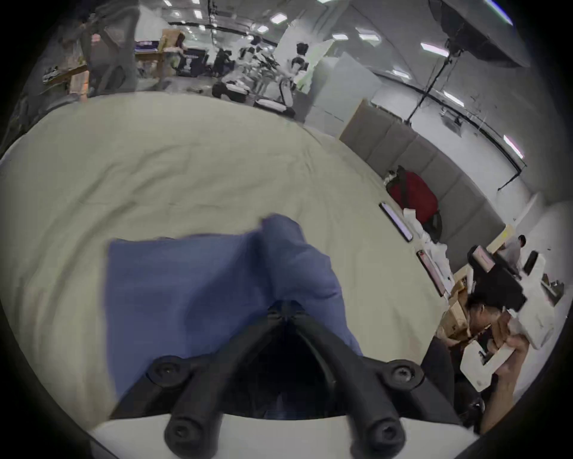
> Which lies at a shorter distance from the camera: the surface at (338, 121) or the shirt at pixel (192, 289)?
shirt at pixel (192, 289)
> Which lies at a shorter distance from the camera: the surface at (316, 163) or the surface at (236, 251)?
surface at (236, 251)
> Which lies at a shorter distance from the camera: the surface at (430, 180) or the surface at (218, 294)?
surface at (218, 294)
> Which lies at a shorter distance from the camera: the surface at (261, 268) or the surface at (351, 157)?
surface at (261, 268)
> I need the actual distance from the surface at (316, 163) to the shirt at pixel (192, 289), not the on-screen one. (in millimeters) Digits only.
453
